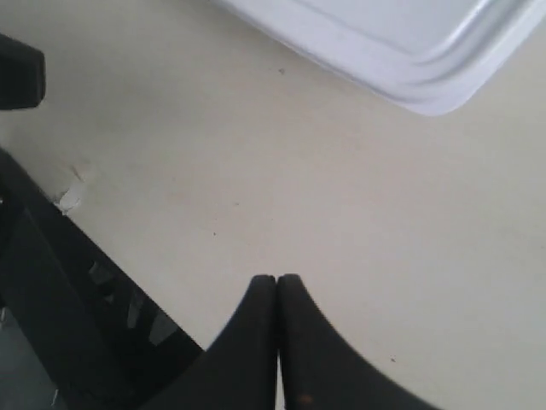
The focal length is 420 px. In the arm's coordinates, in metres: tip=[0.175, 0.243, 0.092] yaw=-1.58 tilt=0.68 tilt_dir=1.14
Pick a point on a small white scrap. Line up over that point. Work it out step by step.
Small white scrap: pixel (70, 197)
Where the gripper would land: (405, 241)
Error right in the picture: about -0.307 m
Error up in the picture: about -0.004 m
Picture right, in the arm's axes = (cos(yaw), sin(yaw)) = (cos(-1.58), sin(-1.58)) = (-0.009, -1.000)
Picture up, in the arm's axes = (-sin(yaw), cos(yaw)) = (1.000, -0.009)
Move = error right * picture right + error up * picture up = -0.307 * (-0.009, -1.000) + (-0.004) * (1.000, -0.009) = (-0.001, 0.307) m
Target = tip + move = (0.175, 0.243) + (-0.001, 0.307) = (0.174, 0.550) m
Distance to move = sqrt((-0.001)^2 + 0.307^2) = 0.307 m
Lined up before the move (within 0.02 m)? 0.307 >= 0.02, so no
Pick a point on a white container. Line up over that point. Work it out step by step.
White container: pixel (402, 43)
Where the gripper would land: (405, 241)
Error right in the picture: about 0.009 m
Error up in the picture: about 0.085 m
Picture right, in the arm's axes = (cos(yaw), sin(yaw)) = (cos(-1.58), sin(-1.58)) = (-0.009, -1.000)
Picture up, in the arm's axes = (-sin(yaw), cos(yaw)) = (1.000, -0.009)
Move = error right * picture right + error up * picture up = 0.009 * (-0.009, -1.000) + 0.085 * (1.000, -0.009) = (0.085, -0.010) m
Target = tip + move = (0.175, 0.243) + (0.085, -0.010) = (0.260, 0.233) m
Distance to move = sqrt(0.085^2 + (-0.010)^2) = 0.086 m
Lined up before the move (within 0.02 m)? 0.086 >= 0.02, so no
